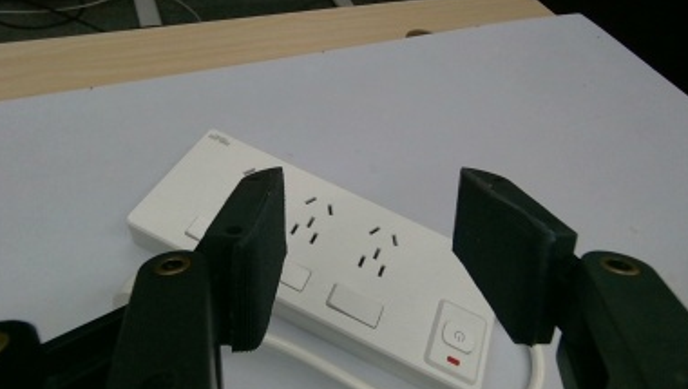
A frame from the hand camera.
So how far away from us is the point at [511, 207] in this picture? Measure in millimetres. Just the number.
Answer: 86
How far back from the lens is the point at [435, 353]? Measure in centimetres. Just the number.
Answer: 20.4
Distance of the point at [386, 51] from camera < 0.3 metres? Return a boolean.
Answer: False
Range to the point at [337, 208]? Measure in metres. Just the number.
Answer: 0.247
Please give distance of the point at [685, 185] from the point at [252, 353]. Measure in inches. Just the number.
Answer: 16.1
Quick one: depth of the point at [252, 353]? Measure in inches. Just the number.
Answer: 8.4
